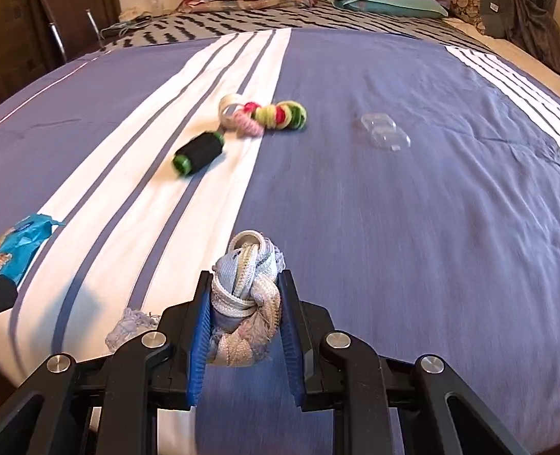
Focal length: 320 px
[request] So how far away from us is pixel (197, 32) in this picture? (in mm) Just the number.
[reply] 904
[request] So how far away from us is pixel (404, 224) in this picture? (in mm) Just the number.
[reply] 213
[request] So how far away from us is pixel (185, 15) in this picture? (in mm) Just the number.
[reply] 1242
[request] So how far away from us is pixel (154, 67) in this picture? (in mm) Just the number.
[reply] 575
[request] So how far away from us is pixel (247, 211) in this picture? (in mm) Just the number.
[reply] 229
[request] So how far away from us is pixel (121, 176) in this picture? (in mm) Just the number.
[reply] 277
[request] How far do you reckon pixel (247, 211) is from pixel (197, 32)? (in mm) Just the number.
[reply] 971
